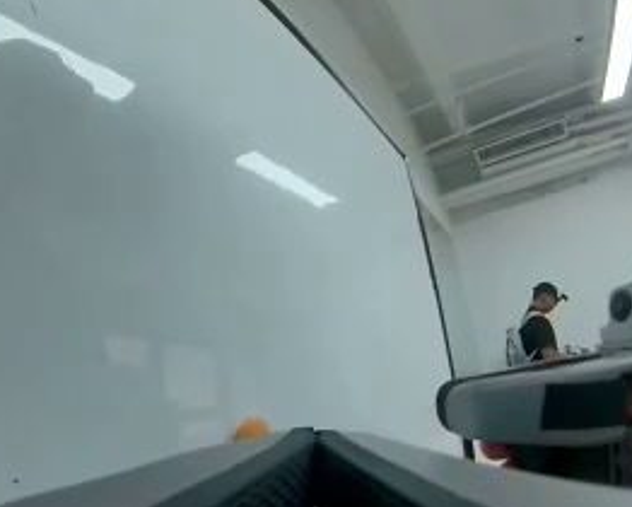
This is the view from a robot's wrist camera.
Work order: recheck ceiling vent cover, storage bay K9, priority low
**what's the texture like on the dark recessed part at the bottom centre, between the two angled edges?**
It has a dark mesh-like texture of small repeating cells.

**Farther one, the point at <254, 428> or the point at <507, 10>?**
The point at <507, 10>

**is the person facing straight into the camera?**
No, the person is turned to the side and looking down.

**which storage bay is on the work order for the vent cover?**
The work order lists storage bay K9.

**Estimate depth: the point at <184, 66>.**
27.9 cm

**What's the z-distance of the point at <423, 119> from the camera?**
353.0 cm

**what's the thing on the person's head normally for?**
Shading the eyes and face

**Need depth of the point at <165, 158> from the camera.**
24.1 cm

